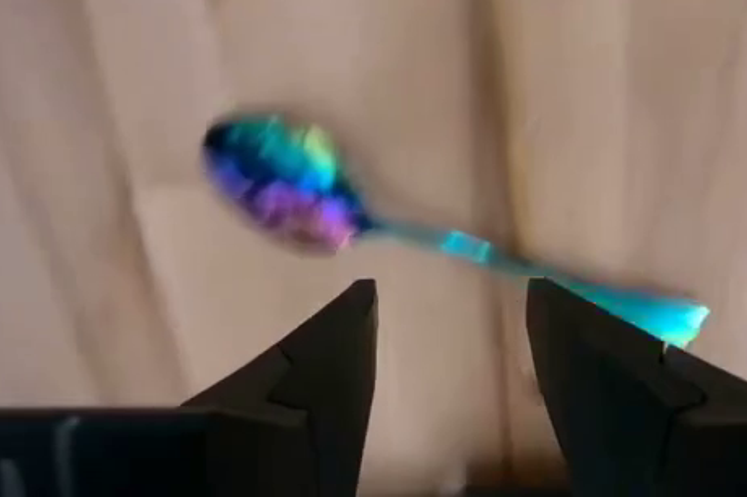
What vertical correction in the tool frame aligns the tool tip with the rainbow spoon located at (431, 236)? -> Down by 0.024 metres.
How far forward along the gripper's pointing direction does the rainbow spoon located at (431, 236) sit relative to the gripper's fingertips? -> 0.086 metres.
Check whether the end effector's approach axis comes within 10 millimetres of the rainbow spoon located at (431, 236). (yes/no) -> No.
